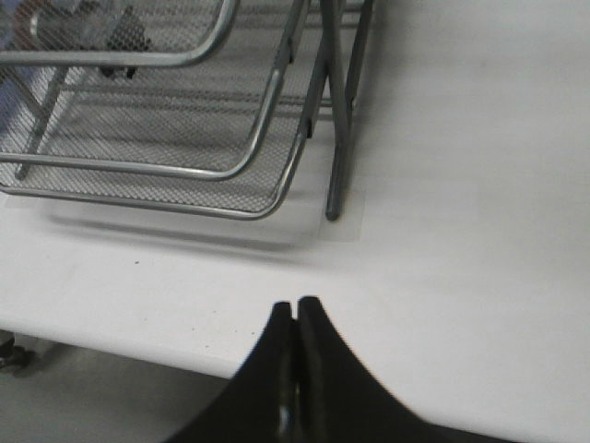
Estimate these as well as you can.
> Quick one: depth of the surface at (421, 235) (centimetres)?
30.6 cm.
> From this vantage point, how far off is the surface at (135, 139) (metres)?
0.391 m.
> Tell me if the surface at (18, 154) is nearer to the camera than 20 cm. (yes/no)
No.
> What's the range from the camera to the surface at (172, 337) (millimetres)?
311 mm.
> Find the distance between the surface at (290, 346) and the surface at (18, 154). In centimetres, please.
28.2 cm.
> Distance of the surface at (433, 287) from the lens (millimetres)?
289 mm.
